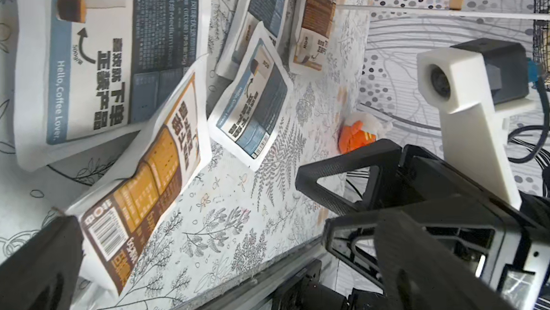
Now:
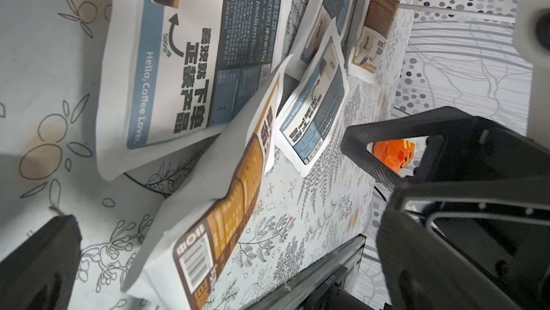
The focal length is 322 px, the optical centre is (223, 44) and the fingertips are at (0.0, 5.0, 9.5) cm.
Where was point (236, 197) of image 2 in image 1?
[143, 176]
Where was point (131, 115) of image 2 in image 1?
[48, 116]
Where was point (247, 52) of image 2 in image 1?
[165, 56]
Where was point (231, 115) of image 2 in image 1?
[152, 112]
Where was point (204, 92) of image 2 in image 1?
[121, 93]
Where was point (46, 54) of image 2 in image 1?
out of view
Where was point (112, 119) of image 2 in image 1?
[29, 119]
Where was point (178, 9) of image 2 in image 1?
[86, 24]
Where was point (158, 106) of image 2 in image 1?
[74, 107]
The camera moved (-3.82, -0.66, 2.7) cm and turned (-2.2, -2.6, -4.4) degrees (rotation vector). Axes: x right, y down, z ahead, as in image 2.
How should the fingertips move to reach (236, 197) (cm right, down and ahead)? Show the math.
Match in image 1: (143, 176)
Lens distortion: small
Corrected for the turn = (143, 176) rotated by (2.2, 2.6, 4.4) degrees = (150, 155)
Parallax in x = 150 - 236 = -86 px
Pixels from centre = 150 - 223 = -73 px
Depth = (focal length * move right - pixels from centre * move ahead) / parallax = (322 * (-3.82) - (-73) * 2.7) / (-86) = (-1230.04 - (-197.1)) / (-86) = -1032.94 / (-86) = 12.0 cm
Right of the camera: about 0.5 cm
Down from the camera: about 5.3 cm
Offset = (right, down, depth) - fingertips = (0.5, 5.3, 12.0) - (0.0, 5.0, 9.5) = (0.5, 0.3, 2.5) cm
Between the fingers? no
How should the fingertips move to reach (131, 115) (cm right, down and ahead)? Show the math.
Match in image 1: (48, 116)
Lens distortion: small
Corrected for the turn = (48, 116) rotated by (2.2, 2.6, 4.4) degrees = (63, 89)
Parallax in x = 63 - 131 = -68 px
Pixels from centre = 63 - 223 = -160 px
Depth = (focal length * move right - pixels from centre * move ahead) / parallax = (322 * (-3.82) - (-160) * 2.7) / (-68) = (-1230.04 - (-432)) / (-68) = -798.04 / (-68) = 11.7 cm
Right of the camera: about -3.3 cm
Down from the camera: about 2.4 cm
Offset = (right, down, depth) - fingertips = (-3.3, 2.4, 11.7) - (0.0, 5.0, 9.5) = (-3.3, -2.6, 2.2) cm
Between the fingers? no
